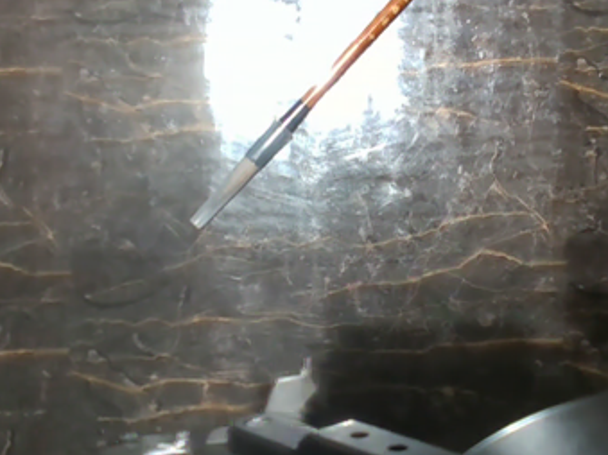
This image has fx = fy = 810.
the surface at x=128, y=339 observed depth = 43 cm
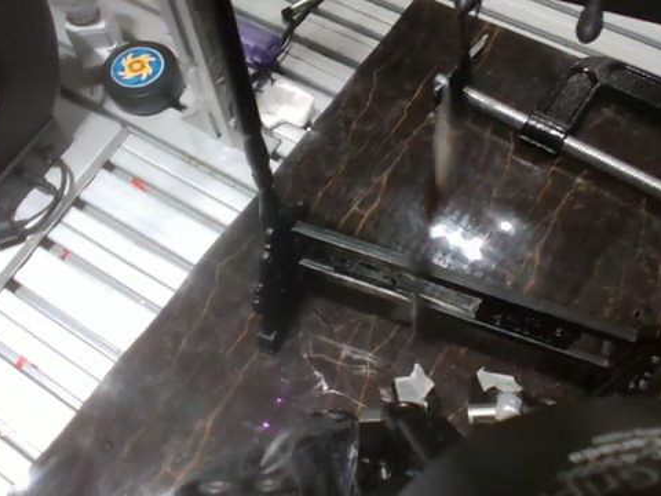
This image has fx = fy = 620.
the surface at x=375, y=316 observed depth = 50 cm
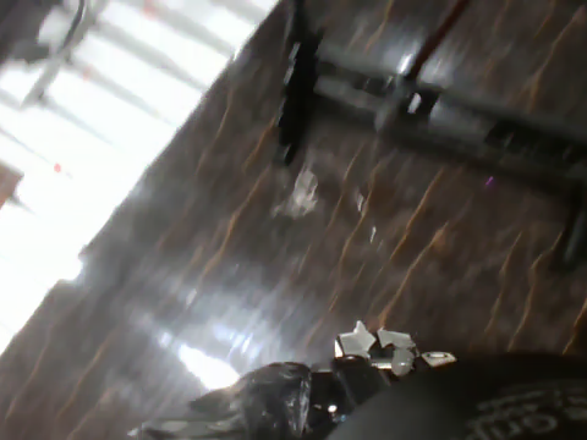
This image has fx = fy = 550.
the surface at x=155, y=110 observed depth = 50 cm
